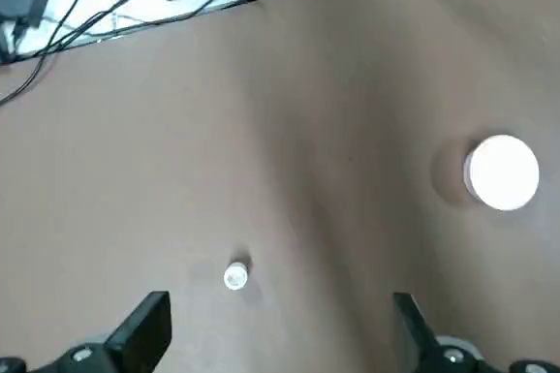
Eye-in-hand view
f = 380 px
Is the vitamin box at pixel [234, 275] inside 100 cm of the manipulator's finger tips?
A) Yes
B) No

A

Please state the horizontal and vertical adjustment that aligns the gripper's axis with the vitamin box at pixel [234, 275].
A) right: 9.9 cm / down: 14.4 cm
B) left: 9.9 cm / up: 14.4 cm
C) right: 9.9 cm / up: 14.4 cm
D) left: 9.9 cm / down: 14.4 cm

D

